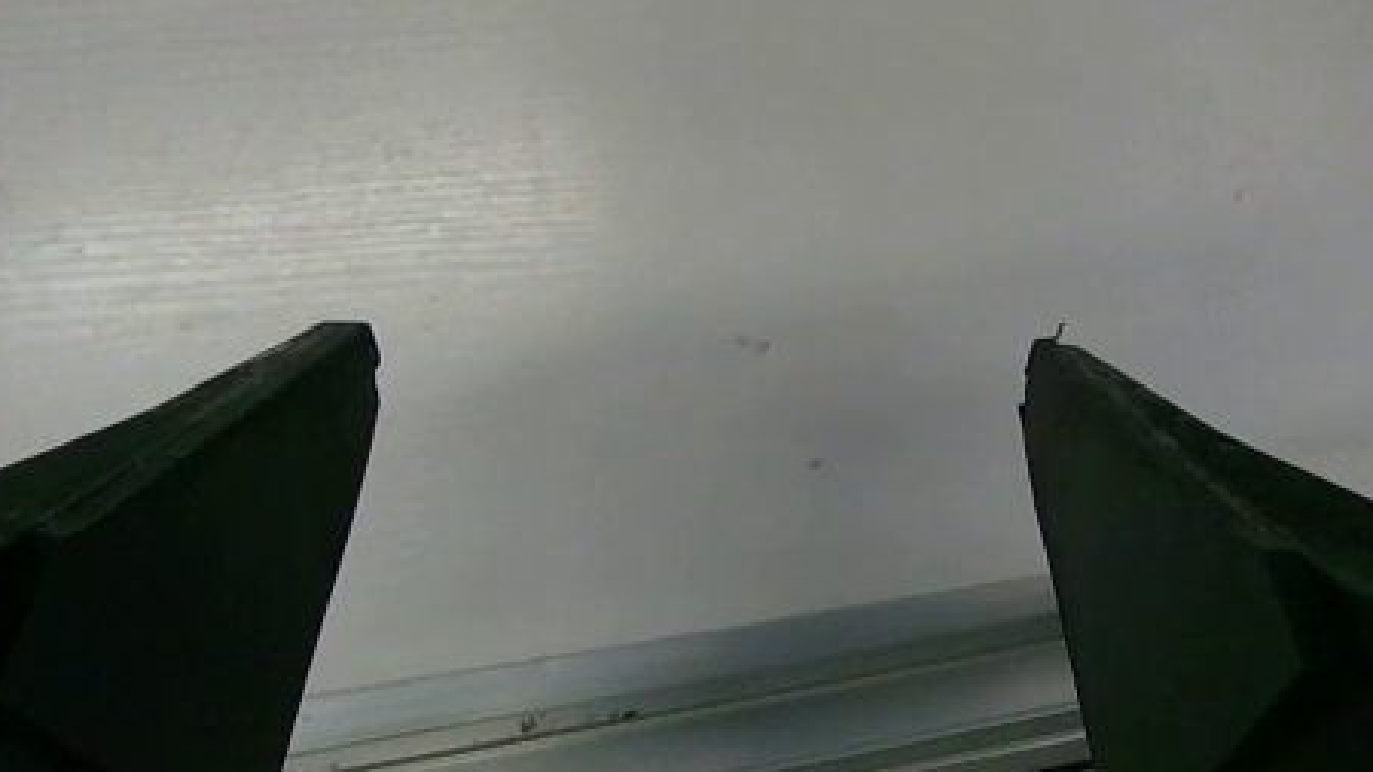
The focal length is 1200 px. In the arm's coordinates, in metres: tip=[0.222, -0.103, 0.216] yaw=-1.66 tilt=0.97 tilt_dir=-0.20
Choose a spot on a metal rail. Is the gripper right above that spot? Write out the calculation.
Metal rail: at (773, 688)
Spot straight below the gripper: (615, 333)
Gap right in the picture ≈ 0.049 m
Gap up in the picture ≈ -0.106 m
Picture right, in the arm's axes = (cos(yaw), sin(yaw)) = (cos(-1.66), sin(-1.66)) = (-0.089, -0.996)
Picture up, in the arm's axes = (-sin(yaw), cos(yaw)) = (0.996, -0.089)
Move = gap right · picture right + gap up · picture up = 0.049 · (-0.089, -0.996) + (-0.106) · (0.996, -0.089) = (-0.110, -0.039) m
New position = tip + move = (0.222, -0.103) + (-0.110, -0.039) = (0.112, -0.142) m
Distance to move = √((-0.110)² + (-0.039)²) = 0.117 m
Lined up (within 0.02 m)? 0.117 ≥ 0.02, so no
